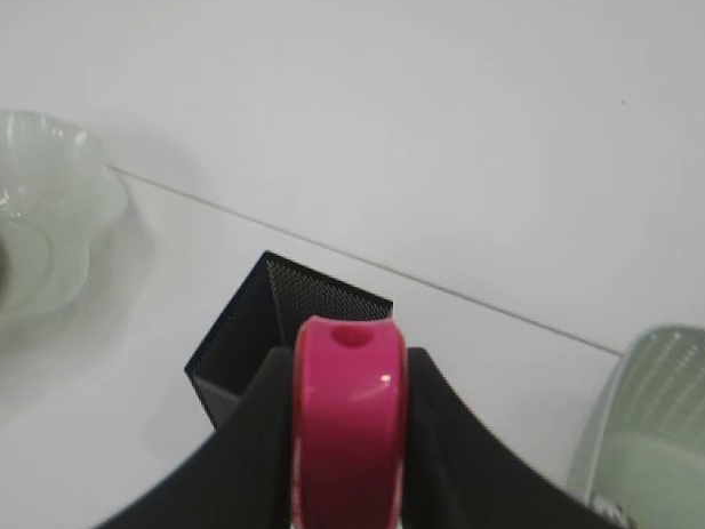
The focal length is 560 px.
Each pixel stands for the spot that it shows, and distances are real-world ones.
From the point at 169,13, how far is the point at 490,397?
0.515m

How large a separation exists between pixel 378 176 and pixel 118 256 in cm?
21.3

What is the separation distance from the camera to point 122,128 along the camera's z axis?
19.63 inches

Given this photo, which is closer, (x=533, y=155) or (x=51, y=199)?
(x=51, y=199)

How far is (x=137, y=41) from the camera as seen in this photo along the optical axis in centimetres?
57.1

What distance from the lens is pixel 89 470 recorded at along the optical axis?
1.079 feet

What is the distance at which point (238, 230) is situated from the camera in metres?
0.434

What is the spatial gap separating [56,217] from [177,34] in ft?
0.829

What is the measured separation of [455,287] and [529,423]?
0.104m

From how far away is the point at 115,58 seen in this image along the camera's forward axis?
55.5 centimetres

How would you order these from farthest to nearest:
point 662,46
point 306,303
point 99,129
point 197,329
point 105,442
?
point 662,46 → point 99,129 → point 197,329 → point 105,442 → point 306,303

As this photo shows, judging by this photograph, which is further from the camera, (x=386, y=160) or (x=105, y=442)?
(x=386, y=160)

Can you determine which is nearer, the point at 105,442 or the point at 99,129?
the point at 105,442

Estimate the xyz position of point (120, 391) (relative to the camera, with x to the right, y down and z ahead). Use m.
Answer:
(-0.146, 0.080, 0.357)

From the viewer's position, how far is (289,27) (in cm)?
58.2

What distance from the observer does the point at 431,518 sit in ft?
0.212

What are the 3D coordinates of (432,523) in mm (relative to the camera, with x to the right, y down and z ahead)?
(9, 29, 64)

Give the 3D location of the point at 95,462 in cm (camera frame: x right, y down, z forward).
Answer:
(-14.9, 11.5, 33.2)

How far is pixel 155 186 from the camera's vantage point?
0.460 metres

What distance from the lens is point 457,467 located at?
7.5cm

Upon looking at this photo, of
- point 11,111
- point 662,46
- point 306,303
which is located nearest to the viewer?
point 306,303

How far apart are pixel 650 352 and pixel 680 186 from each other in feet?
0.740

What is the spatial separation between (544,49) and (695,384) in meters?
0.373
